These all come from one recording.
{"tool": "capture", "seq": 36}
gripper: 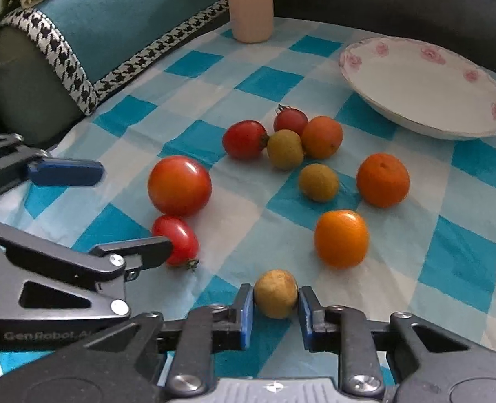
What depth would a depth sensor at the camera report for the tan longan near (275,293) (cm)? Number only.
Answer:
12.9
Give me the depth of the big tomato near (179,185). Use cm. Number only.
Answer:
18.3
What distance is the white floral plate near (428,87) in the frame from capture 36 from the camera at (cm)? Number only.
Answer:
26.0
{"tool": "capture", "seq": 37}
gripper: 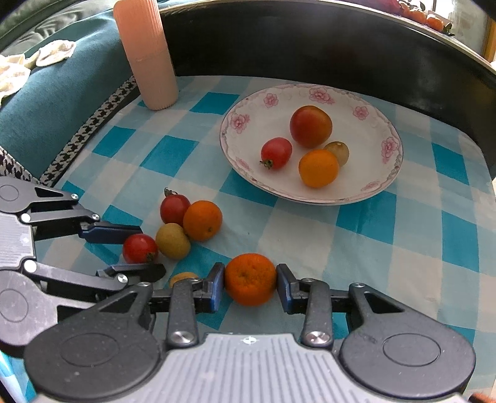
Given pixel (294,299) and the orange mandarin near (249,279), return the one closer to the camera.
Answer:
pixel (294,299)
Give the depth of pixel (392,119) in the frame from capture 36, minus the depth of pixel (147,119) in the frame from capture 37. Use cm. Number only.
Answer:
-8.0
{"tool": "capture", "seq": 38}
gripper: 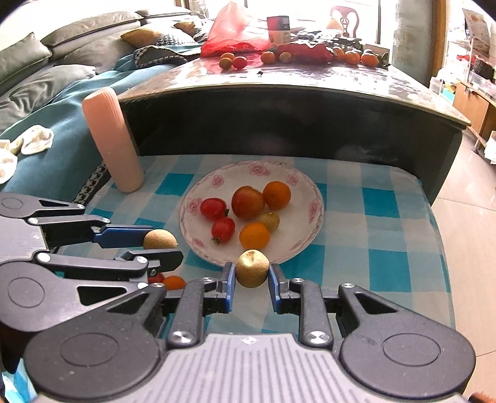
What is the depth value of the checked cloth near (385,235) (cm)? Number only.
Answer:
26.1
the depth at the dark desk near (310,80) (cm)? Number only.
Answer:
28.3
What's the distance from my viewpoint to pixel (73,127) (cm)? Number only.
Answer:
30.3
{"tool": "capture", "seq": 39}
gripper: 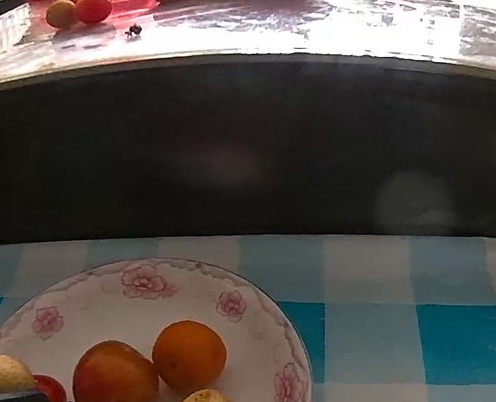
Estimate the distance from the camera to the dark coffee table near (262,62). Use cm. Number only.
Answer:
24.2
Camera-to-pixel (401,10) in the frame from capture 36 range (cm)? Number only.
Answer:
30.1
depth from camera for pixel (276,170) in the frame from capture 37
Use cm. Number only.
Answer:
20.8
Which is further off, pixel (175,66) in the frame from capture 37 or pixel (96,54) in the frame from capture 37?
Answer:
pixel (175,66) in the frame from capture 37
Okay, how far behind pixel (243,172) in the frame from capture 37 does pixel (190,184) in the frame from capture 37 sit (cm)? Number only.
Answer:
3.9
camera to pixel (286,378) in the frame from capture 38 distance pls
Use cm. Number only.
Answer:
4.2
